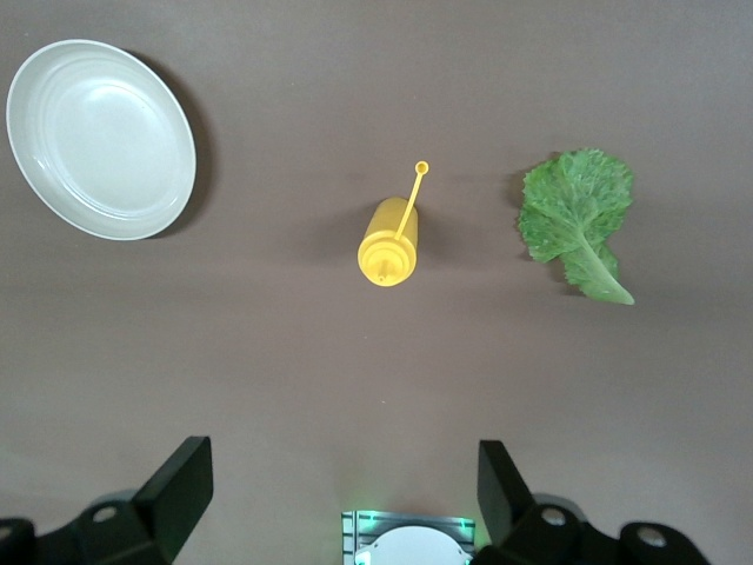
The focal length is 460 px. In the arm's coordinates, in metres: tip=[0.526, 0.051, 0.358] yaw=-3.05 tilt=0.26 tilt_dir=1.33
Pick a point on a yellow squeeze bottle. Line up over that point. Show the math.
Yellow squeeze bottle: at (388, 241)
Where the gripper would land: (384, 268)
Gap right in the image ~ 0.003 m
Gap up in the image ~ 0.021 m
Image right, in the arm's axes = (cos(yaw), sin(yaw)) = (cos(-3.05), sin(-3.05)) = (-0.996, -0.091)
Image up, in the arm's axes = (-sin(yaw), cos(yaw)) = (0.091, -0.996)
Move = gap right * image right + gap up * image up = 0.003 * (-0.996, -0.091) + 0.021 * (0.091, -0.996) = (-0.001, -0.021) m
Goal = tip + move = (0.526, 0.051) + (-0.001, -0.021) = (0.525, 0.030) m
Distance to move = sqrt((-0.001)**2 + (-0.021)**2) = 0.021 m
Lined up to begin with (within 0.02 m)? 0.021 >= 0.02, so no
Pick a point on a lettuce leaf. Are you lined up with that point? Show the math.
Lettuce leaf: at (577, 218)
Where the gripper would land: (384, 268)
Gap right in the image ~ 0.187 m
Gap up in the image ~ 0.013 m
Image right, in the arm's axes = (cos(yaw), sin(yaw)) = (cos(-3.05), sin(-3.05)) = (-0.996, -0.091)
Image up, in the arm's axes = (-sin(yaw), cos(yaw)) = (0.091, -0.996)
Move = gap right * image right + gap up * image up = 0.187 * (-0.996, -0.091) + 0.013 * (0.091, -0.996) = (-0.185, -0.030) m
Goal = tip + move = (0.526, 0.051) + (-0.185, -0.030) = (0.341, 0.021) m
Distance to move = sqrt((-0.185)**2 + (-0.030)**2) = 0.187 m
Lined up (within 0.02 m)? 0.187 >= 0.02, so no
